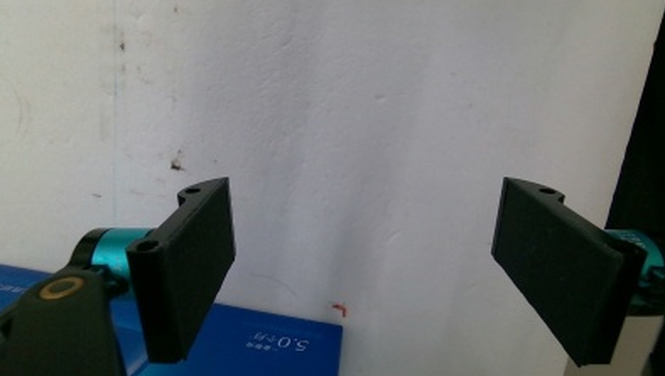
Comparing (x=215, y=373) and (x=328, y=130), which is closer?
(x=215, y=373)

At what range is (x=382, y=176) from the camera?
21.6 cm

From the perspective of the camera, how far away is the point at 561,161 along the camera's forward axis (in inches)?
8.17

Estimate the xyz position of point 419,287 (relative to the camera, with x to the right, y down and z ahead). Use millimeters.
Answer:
(54, 62, 226)

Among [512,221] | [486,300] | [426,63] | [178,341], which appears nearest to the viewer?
[178,341]

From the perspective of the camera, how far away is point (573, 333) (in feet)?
0.248

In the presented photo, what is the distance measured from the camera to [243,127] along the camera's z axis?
0.217 metres

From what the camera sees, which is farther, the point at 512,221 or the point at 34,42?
the point at 34,42

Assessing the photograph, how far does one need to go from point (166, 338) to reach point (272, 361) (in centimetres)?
13.4

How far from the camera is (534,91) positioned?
0.202 metres

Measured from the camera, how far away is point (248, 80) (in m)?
0.213

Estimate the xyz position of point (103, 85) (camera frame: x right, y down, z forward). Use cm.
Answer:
(-13.8, -6.2, 22.0)

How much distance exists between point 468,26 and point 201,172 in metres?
0.175

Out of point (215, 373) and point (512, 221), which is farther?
point (215, 373)

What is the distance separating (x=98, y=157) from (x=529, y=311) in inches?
11.19

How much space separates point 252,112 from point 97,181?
111 mm

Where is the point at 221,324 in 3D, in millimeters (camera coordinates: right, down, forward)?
(-66, 81, 216)

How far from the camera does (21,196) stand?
9.32 inches

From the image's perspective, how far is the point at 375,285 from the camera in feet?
0.748

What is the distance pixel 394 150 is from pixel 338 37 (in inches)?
2.78

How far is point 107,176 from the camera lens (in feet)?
0.753

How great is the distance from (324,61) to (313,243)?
0.354ft

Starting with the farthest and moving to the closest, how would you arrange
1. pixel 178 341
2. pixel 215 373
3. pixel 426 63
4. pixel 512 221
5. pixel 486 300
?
pixel 486 300 → pixel 426 63 → pixel 215 373 → pixel 512 221 → pixel 178 341
